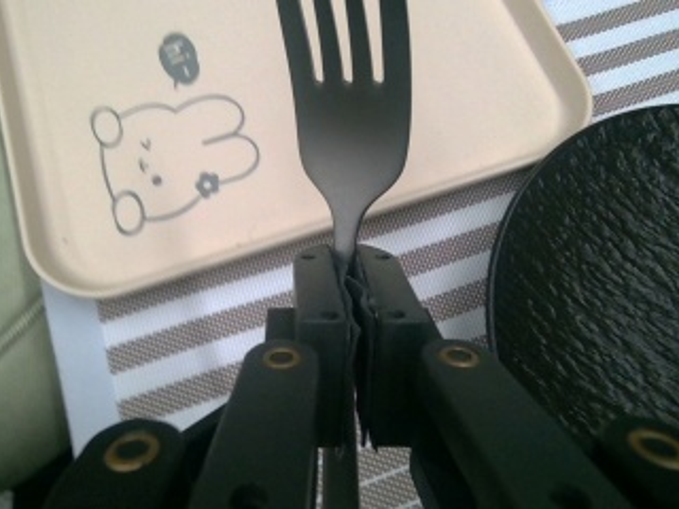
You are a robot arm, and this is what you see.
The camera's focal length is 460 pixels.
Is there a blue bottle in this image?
no
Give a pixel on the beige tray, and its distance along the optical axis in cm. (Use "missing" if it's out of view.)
(x=489, y=64), 24cm
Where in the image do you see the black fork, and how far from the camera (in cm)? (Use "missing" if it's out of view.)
(x=349, y=115), 9cm
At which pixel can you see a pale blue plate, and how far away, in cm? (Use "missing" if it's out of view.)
missing
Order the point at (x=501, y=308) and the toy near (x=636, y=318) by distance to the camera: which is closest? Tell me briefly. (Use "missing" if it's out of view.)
missing
